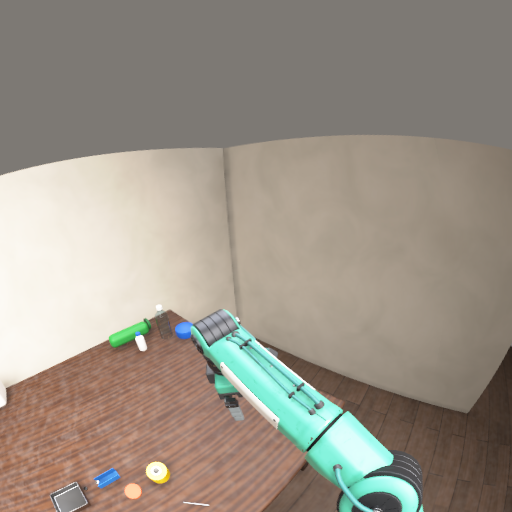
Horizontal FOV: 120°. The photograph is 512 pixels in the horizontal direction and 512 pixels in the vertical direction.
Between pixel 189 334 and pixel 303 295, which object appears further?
pixel 303 295

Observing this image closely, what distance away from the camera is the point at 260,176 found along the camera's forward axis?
1.851 metres

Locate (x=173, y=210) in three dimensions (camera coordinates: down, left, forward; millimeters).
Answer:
(-342, 621, 1741)

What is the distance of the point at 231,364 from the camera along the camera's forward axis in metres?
0.332

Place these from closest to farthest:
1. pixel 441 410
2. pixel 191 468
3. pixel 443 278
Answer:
pixel 191 468
pixel 443 278
pixel 441 410

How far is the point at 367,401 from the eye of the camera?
5.139 feet

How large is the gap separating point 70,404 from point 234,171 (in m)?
2.036

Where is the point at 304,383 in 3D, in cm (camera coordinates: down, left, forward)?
(16.3, -6.2, 27.8)

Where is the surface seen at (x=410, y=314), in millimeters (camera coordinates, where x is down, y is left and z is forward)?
(392, -1036, 1377)

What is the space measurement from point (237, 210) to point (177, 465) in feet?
6.234

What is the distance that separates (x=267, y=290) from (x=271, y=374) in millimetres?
1885

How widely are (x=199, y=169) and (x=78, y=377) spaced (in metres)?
1.706

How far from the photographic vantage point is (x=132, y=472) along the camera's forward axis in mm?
563

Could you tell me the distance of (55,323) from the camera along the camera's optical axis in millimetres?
1142

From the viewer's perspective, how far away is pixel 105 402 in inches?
34.17

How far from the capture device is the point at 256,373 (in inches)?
12.05

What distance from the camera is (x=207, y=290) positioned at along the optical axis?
2.161m

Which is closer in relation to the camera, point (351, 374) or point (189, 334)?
point (189, 334)

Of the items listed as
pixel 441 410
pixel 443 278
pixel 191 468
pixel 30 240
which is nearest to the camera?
pixel 191 468

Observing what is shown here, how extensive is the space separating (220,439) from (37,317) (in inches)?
50.63

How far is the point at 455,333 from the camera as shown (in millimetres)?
1174

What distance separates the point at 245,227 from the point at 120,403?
65.05 inches

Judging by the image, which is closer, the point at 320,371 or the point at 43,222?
the point at 43,222
